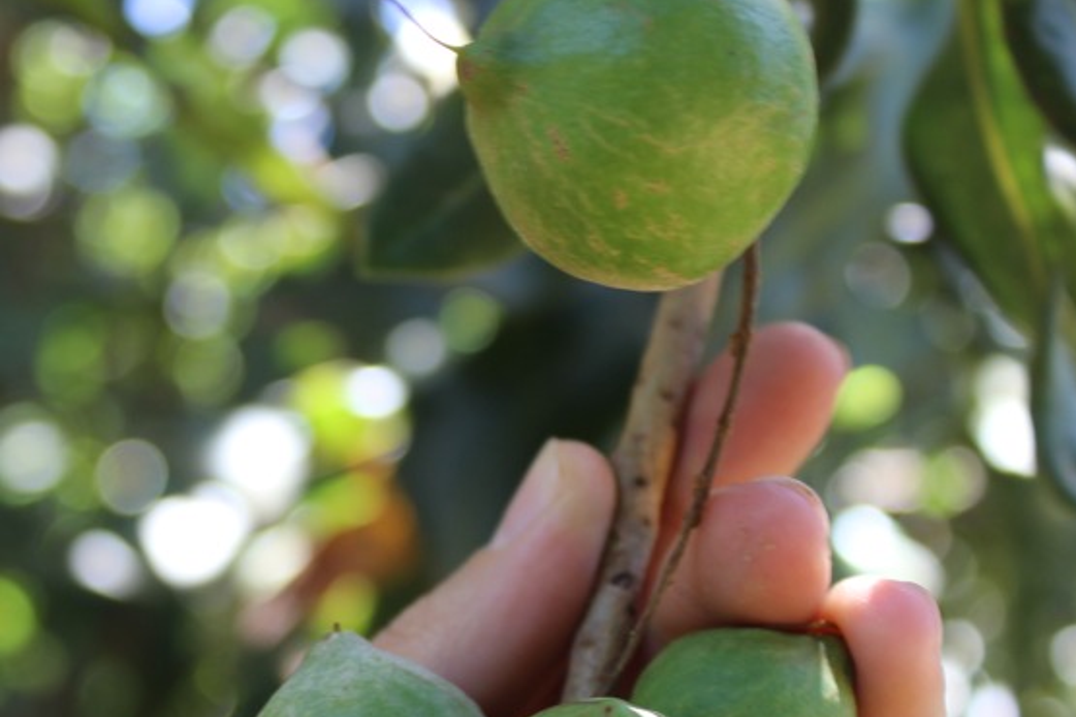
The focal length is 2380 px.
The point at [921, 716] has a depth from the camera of 9.8 inches.
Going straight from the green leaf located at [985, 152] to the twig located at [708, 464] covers 4.3 inches.
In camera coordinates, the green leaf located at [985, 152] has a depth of 12.8 inches.
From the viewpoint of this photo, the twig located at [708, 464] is 9.2 inches away.
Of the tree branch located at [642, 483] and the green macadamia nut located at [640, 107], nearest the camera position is the green macadamia nut.
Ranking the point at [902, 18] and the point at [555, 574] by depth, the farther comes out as the point at [902, 18].
